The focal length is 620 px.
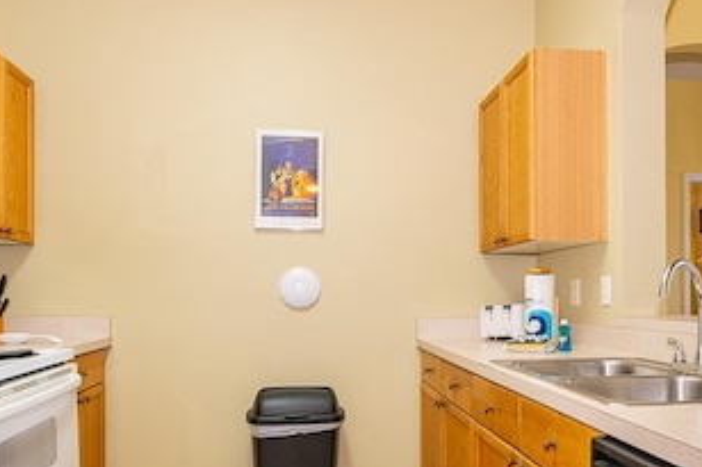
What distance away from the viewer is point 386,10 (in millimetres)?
3292

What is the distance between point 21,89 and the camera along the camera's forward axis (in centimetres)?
302

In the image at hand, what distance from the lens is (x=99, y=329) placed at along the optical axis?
3.01m

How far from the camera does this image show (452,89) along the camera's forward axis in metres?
3.27

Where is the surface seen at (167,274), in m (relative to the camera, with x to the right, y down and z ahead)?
(-0.89, 0.21, 3.08)

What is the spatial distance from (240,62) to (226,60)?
7 cm

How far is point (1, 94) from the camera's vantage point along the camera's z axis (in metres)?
2.80

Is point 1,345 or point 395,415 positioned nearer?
point 1,345

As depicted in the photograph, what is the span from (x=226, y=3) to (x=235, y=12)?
0.20ft

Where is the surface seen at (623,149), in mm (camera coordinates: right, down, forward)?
(1052, -317, 2343)

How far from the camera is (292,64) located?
3.23 meters

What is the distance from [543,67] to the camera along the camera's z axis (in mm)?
2492

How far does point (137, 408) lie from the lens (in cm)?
300

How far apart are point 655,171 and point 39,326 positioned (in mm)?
2800

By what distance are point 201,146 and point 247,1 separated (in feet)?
2.52

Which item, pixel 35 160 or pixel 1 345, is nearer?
pixel 1 345

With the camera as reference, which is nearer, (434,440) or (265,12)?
(434,440)

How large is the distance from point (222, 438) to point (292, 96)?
174 cm

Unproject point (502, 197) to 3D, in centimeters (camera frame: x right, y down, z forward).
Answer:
(70, -16, 280)

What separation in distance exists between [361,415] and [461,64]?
74.4 inches

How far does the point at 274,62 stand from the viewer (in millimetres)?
3223
